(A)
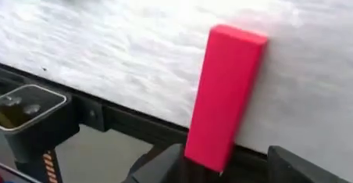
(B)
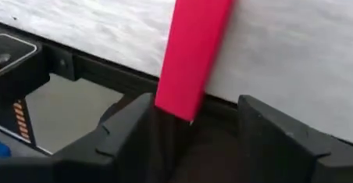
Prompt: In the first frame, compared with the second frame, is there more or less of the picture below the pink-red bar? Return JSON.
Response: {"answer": "less"}

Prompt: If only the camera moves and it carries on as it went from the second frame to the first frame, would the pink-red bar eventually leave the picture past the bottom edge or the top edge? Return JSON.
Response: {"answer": "the bottom edge"}

